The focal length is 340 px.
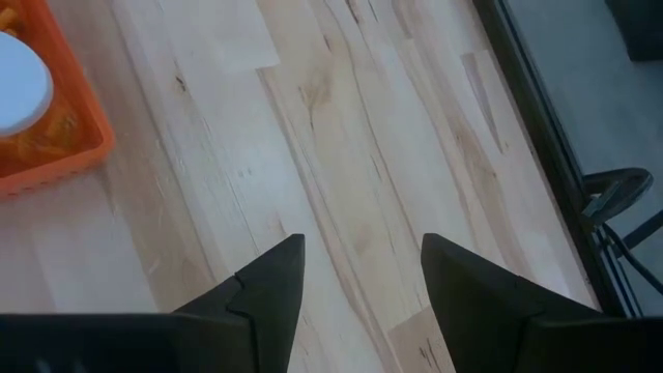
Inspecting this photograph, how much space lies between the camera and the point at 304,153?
0.247 m

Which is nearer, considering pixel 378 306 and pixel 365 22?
pixel 378 306

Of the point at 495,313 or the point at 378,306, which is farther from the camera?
the point at 378,306

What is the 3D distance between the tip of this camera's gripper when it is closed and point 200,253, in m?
0.140

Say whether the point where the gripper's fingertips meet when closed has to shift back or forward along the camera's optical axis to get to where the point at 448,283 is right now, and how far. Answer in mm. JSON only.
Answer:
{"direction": "back", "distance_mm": 23}

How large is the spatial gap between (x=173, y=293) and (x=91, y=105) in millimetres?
113

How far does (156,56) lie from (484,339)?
0.801ft

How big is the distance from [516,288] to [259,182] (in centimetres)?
18.8

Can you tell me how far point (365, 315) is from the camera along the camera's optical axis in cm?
24.2

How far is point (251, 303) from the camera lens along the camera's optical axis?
62 mm

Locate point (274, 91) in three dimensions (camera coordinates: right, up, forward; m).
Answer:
(-0.044, 0.071, 0.248)

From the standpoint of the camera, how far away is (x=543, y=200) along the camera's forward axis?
1.087 ft

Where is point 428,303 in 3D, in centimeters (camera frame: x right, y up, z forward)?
(7.5, -9.0, 26.3)

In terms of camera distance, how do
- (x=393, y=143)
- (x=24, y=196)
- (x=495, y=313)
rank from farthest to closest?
(x=393, y=143) > (x=24, y=196) > (x=495, y=313)

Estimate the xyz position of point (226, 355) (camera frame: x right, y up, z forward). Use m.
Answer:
(-0.015, -0.024, 0.047)

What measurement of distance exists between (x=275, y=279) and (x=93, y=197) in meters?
0.178

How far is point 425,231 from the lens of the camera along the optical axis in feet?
0.900

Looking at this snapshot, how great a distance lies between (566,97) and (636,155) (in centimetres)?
57.1

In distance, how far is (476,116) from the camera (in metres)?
0.318

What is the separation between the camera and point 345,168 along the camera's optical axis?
0.846 ft

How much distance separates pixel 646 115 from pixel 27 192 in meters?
2.684

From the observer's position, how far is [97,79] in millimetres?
206

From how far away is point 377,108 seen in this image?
27.9cm

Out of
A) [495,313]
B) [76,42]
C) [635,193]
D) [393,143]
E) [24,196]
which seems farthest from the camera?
[635,193]

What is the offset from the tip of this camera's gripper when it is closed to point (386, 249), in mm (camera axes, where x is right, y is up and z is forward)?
(31, -29, 149)

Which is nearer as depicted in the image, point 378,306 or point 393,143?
point 378,306

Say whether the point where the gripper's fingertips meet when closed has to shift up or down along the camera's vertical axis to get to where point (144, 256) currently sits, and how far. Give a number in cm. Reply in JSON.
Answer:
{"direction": "down", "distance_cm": 2.2}
